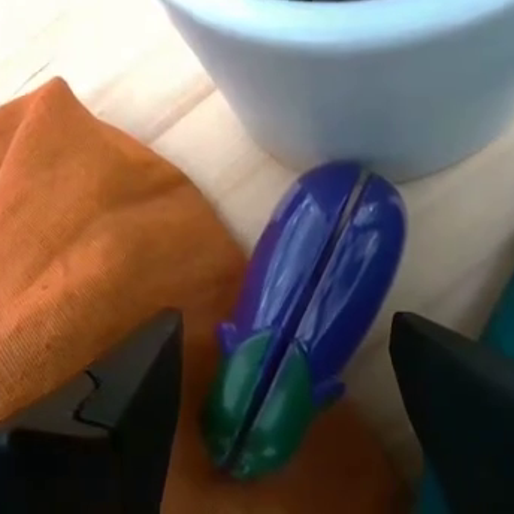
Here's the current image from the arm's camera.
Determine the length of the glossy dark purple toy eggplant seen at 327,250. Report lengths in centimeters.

7.3 centimeters

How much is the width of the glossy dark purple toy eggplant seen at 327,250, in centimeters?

2.8 centimeters

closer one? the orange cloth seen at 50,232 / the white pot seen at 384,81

The white pot

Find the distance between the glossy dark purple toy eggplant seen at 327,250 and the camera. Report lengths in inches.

4.2 inches

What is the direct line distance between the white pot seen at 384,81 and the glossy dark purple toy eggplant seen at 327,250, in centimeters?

3.7 centimeters

